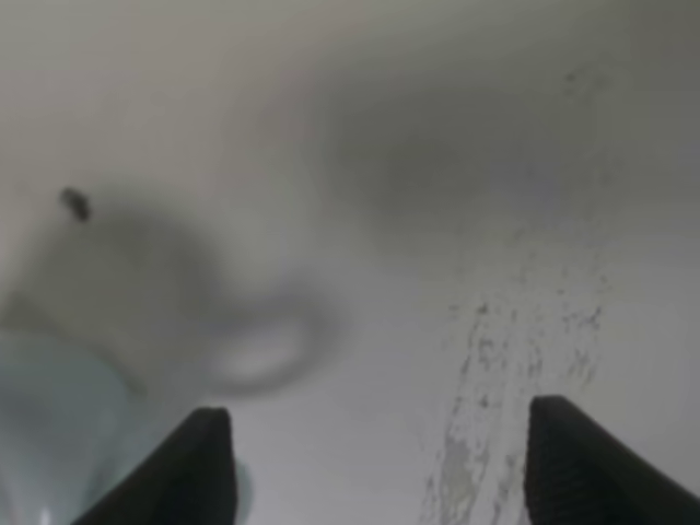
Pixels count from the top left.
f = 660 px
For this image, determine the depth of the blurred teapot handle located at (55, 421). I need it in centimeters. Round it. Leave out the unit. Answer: 20
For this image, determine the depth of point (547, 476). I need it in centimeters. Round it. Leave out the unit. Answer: 11
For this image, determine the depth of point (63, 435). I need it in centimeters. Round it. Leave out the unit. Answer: 20
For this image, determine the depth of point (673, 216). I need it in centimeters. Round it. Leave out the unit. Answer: 20
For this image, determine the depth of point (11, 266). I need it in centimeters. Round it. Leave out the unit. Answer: 20
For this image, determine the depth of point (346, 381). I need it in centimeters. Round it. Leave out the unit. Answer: 20
